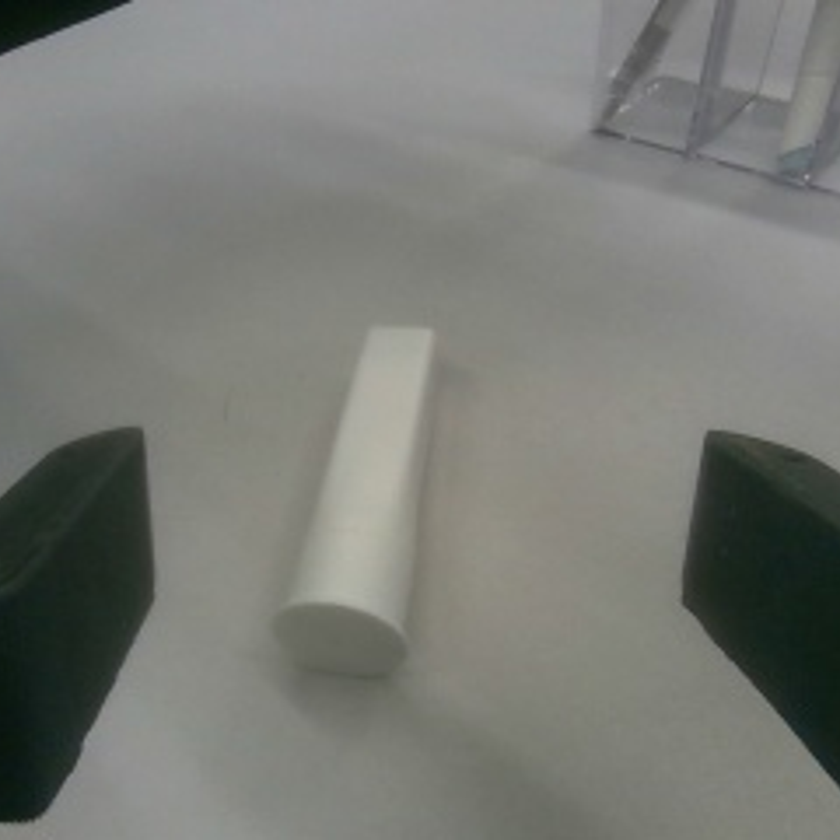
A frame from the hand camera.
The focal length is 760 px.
Question: What gripper opening do I need for the tube seen at [369, 509]? Use cm. Reply in plain English.
Answer: The real-world width of the tube seen at [369, 509] is close to 2.2cm.

Question: The tube seen at [369, 509] to the organizer seen at [838, 106], how far? Use cm. Reply in plain English.
Answer: The direct distance between the tube seen at [369, 509] and the organizer seen at [838, 106] works out to 20.5cm.

Question: Out of the tube seen at [369, 509] and the organizer seen at [838, 106], which one is the farther away? Reply in plain English.
Answer: Of the tube seen at [369, 509] and the organizer seen at [838, 106], the camera is farther from the organizer.

